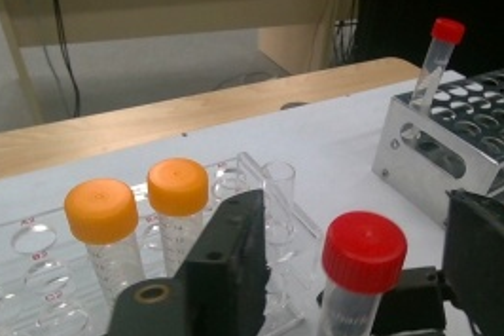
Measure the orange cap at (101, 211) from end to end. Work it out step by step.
Physical size: about 2.0 cm
Endpoints: (93, 181), (110, 242)
Apparent size = sqrt((110 - 93)^2 + (242 - 181)^2) = 63 px
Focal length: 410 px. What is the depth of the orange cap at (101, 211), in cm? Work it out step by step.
Depth = focal length * physical size / apparent size = 410 * 2.0 / 63 = 13.0 cm
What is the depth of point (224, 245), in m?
0.08
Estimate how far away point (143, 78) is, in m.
1.91
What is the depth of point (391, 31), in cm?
141.3
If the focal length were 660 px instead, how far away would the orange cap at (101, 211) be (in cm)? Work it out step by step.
Depth = focal length * physical size / apparent size = 660 * 2.0 / 63 = 21.0 cm
